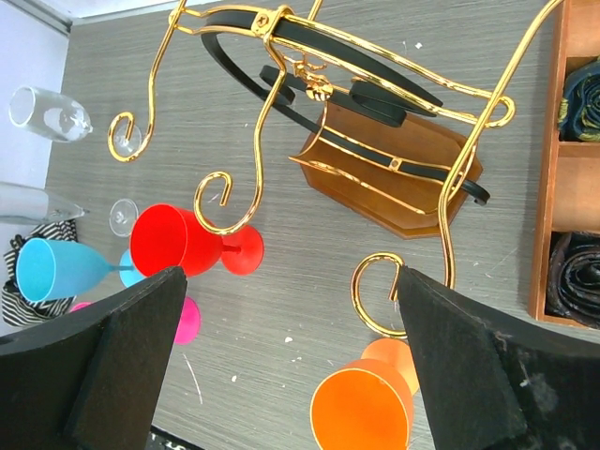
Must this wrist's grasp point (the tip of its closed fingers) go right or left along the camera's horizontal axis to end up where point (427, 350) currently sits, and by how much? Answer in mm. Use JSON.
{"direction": "right", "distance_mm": 44}

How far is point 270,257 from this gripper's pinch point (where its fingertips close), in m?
0.38

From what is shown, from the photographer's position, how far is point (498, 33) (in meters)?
0.43

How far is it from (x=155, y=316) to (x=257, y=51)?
21.24 inches

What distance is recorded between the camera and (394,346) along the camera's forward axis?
446 millimetres

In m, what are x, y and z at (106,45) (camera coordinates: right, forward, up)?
(-0.367, 0.710, 0.358)

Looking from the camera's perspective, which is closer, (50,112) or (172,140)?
(50,112)

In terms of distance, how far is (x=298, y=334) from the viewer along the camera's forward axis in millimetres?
498

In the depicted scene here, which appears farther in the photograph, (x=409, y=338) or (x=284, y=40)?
(x=284, y=40)

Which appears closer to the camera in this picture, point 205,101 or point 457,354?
point 457,354

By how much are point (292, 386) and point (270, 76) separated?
1.275ft

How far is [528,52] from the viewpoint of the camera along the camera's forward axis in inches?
16.33

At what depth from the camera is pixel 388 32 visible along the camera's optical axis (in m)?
0.48

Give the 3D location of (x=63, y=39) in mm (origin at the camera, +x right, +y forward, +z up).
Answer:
(-512, 805, 419)

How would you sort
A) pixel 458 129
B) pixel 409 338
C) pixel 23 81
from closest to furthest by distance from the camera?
pixel 409 338
pixel 458 129
pixel 23 81

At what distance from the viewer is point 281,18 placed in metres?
0.21

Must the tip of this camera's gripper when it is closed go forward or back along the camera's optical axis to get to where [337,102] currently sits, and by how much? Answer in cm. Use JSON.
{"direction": "forward", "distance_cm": 14.1}

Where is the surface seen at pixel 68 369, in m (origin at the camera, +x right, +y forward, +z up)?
(-0.046, 0.074, -0.028)

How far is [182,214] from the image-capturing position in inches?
15.32

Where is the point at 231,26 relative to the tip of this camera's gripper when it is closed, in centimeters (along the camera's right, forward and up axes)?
(-3.9, 8.4, 14.7)

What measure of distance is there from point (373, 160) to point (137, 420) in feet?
1.29

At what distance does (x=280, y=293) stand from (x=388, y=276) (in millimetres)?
151

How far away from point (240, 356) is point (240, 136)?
32.8 cm

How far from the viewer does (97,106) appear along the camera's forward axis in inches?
27.69

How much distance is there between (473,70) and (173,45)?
488mm

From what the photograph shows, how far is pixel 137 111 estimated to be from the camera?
0.66m

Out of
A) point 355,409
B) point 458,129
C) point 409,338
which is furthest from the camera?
point 458,129
